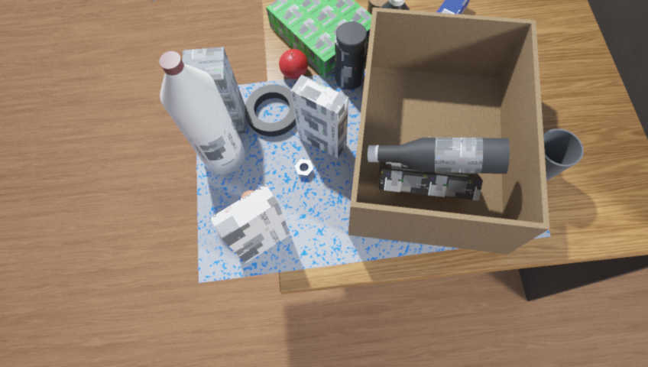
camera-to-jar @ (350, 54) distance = 82.9 centimeters
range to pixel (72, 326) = 151.6 centimeters
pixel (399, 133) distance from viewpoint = 89.8 centimeters
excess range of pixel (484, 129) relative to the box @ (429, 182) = 12.8 centimeters
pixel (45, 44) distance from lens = 199.0 centimeters
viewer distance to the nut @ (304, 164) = 87.1 centimeters
